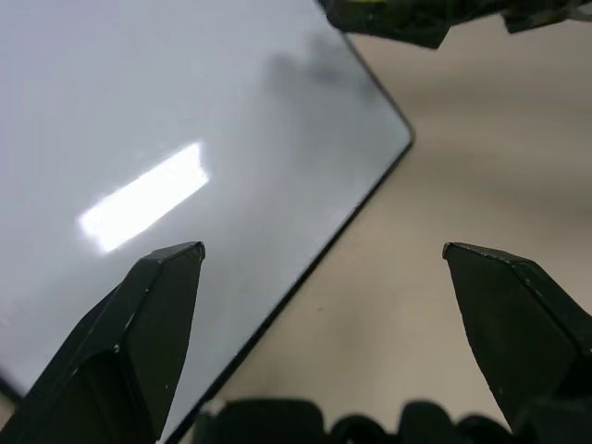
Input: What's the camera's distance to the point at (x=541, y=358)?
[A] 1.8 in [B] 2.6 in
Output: B
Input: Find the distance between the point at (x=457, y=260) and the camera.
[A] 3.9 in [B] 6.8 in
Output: A
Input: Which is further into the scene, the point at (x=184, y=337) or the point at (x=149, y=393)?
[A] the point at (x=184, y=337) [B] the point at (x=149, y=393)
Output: A
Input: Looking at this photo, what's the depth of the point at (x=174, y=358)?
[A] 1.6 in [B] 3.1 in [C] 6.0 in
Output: B
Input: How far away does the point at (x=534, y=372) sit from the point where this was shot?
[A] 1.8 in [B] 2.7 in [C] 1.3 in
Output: B
